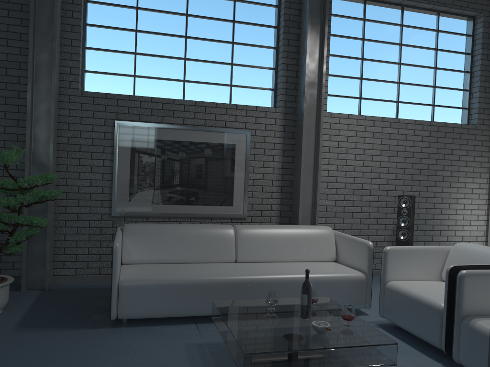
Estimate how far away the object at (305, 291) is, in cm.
276.3
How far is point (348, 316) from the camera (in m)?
2.614
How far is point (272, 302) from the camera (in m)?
2.857
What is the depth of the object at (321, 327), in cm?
249.9
